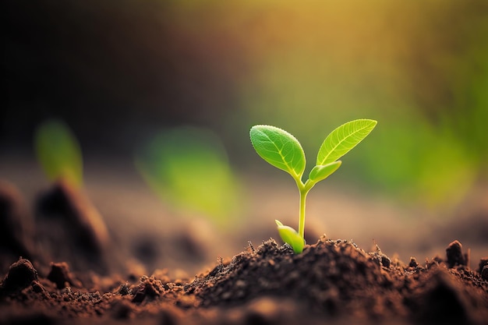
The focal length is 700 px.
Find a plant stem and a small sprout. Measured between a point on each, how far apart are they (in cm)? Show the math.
Plant stem: pixel (302, 211), depth ~ 25.2 cm
Small sprout: pixel (296, 161), depth ~ 25.1 cm
Gap across the image ~ 1.8 cm
Depth gap = 25.2 - 25.1 = 0.1 cm
Straight-line distance = sqrt(gap across the image**2 + depth gap**2) = sqrt(1.8**2 + 0.1**2) = 1.8 cm
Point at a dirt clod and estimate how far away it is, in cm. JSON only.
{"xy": [62, 276], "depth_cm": 29.5}
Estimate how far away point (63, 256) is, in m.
0.361
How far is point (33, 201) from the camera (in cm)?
39.3
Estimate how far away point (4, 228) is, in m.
0.349
